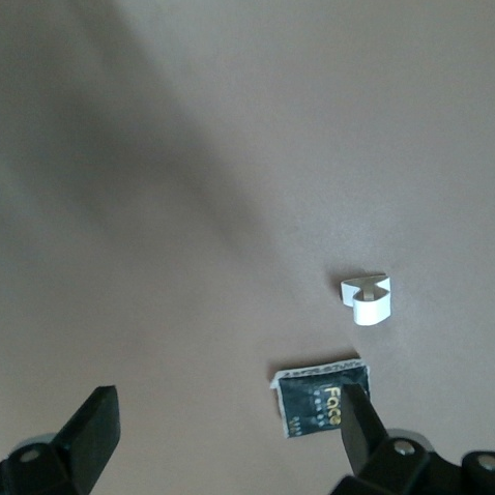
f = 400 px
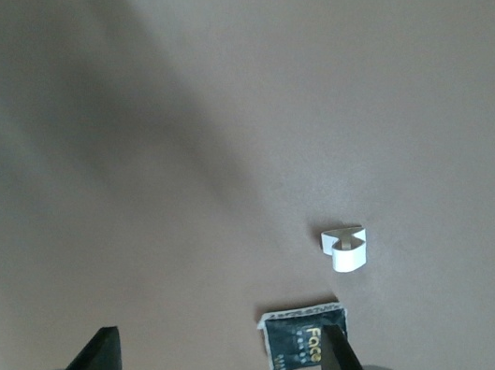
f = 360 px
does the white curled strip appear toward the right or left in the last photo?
right

